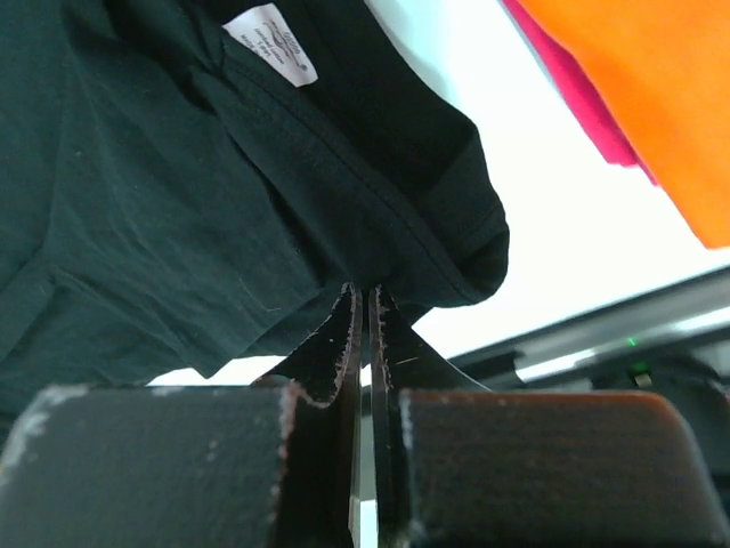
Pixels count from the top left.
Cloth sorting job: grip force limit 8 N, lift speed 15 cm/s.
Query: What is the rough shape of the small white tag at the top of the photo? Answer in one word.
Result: Rectangular
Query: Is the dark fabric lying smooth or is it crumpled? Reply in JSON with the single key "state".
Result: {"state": "crumpled"}
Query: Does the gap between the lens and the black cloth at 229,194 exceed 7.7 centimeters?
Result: Yes.
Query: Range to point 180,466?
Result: Depth: 3.4 centimeters.
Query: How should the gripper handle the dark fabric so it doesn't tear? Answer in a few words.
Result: Grip firmly, lift slowly
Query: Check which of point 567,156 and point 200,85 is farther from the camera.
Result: Point 567,156, it's more distant.
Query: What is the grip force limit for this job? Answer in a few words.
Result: 8 N
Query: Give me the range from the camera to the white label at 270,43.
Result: Looks like 15.6 centimeters.
